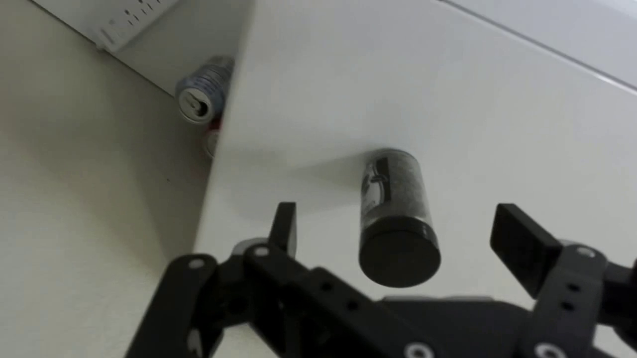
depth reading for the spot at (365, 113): 245 mm.
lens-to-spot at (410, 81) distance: 229 mm.
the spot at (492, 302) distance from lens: 97 mm.
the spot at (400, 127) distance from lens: 247 mm.
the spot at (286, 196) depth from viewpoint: 292 mm.
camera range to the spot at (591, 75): 214 mm.
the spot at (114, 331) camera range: 335 mm.
